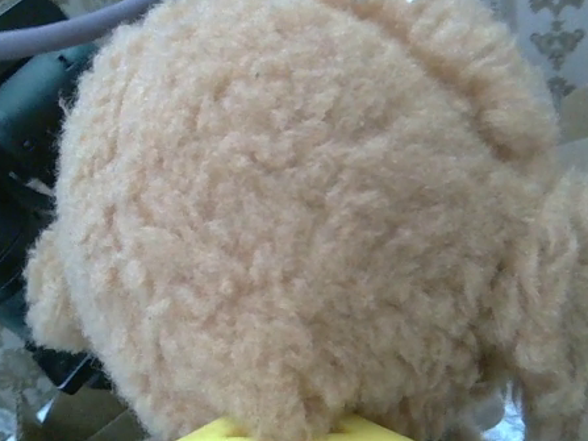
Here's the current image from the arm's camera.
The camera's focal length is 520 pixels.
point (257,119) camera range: 8.1cm
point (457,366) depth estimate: 8.4cm
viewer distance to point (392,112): 8.2cm
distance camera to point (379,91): 8.2cm
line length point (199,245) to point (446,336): 4.2cm
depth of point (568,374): 7.9cm
